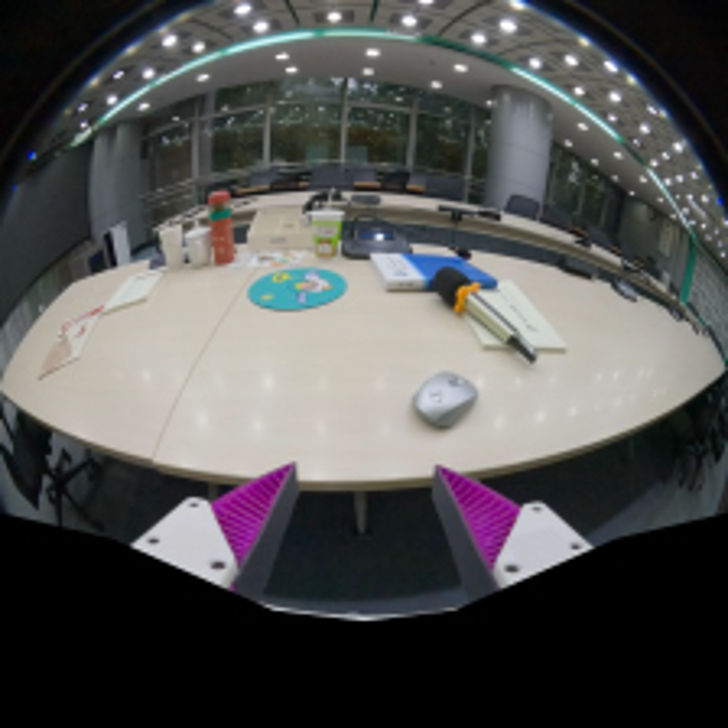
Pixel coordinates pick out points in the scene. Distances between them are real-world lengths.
The distance from point (154, 336) to point (268, 173) is 170.6in.
Measured from the camera, point (313, 307) is 21.2in away.
The direct distance between point (271, 219) and point (524, 274) works out to 34.7in.
